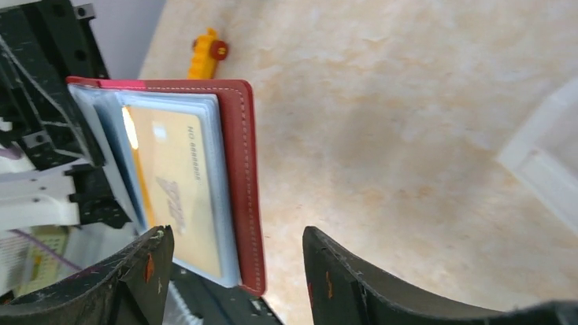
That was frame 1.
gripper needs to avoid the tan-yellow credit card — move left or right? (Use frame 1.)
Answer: right
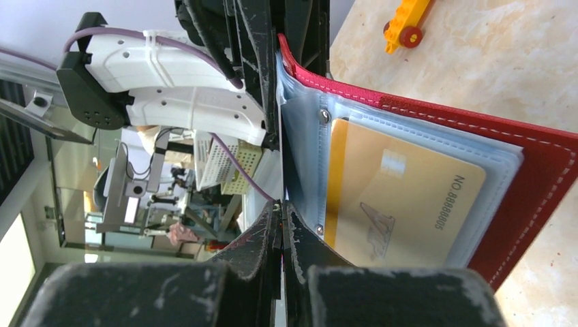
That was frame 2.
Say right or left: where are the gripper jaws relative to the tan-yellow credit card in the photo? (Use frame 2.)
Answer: left
